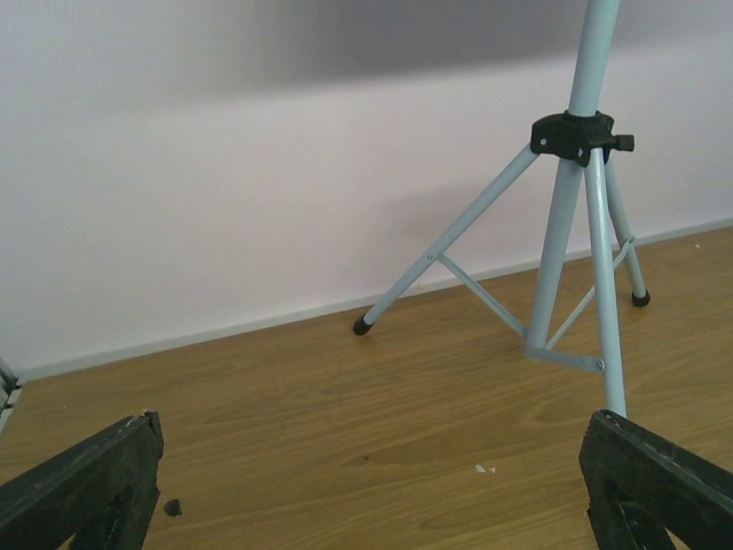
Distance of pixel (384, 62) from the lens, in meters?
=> Roughly 0.466 meters
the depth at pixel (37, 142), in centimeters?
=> Roughly 42.5 centimeters
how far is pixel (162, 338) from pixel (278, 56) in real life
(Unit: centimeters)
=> Roughly 37.2 centimeters
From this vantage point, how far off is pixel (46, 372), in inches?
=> Roughly 21.4 inches
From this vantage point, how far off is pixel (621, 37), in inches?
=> Roughly 20.2 inches
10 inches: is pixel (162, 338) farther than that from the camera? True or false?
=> True
